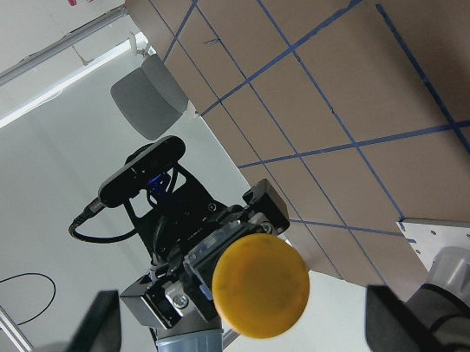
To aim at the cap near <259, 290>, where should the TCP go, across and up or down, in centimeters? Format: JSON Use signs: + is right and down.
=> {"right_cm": 0.7, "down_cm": -0.3}
